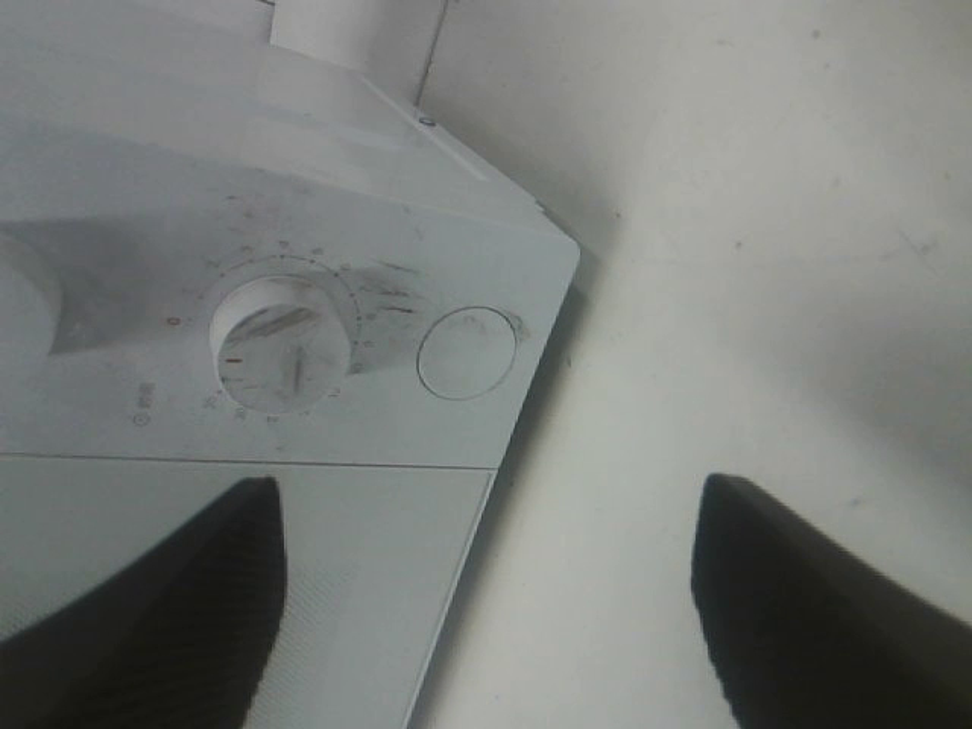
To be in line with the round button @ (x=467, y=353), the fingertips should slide 4 mm left.
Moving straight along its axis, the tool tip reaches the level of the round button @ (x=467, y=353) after 133 mm.
